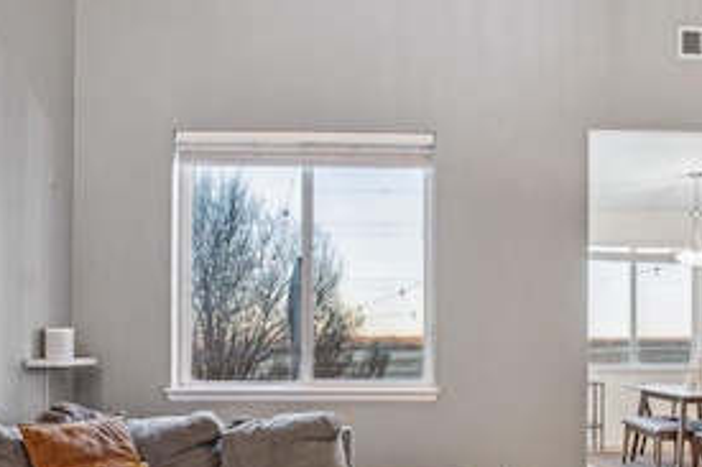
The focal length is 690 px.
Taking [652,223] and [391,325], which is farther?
[652,223]

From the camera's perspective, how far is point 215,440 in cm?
312

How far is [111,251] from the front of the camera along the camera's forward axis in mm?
4018

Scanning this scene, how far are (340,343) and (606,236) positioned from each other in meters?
4.37

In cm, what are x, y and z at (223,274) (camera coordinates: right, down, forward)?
(-69, 26, 410)

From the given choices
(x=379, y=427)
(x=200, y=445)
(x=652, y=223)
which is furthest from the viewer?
(x=652, y=223)

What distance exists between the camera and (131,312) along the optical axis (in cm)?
396

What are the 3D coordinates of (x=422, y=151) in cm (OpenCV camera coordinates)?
(42, -42, 392)

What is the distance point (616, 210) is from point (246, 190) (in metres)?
4.66

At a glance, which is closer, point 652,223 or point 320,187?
point 320,187

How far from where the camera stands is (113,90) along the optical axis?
4.15m

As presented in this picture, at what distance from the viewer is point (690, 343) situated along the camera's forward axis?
7.16 meters

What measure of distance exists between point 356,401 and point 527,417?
94cm

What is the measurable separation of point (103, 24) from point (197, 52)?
52 cm

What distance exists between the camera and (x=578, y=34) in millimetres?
3913

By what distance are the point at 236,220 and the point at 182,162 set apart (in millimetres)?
410

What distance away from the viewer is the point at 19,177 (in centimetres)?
363

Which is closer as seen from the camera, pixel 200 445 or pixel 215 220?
pixel 200 445

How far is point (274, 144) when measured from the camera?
13.2ft

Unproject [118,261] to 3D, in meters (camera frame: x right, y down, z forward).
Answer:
(-1.22, 0.19, 4.01)

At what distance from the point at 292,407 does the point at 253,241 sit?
3.19ft

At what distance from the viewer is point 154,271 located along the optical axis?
157 inches

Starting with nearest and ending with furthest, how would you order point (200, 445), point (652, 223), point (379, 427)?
1. point (200, 445)
2. point (379, 427)
3. point (652, 223)
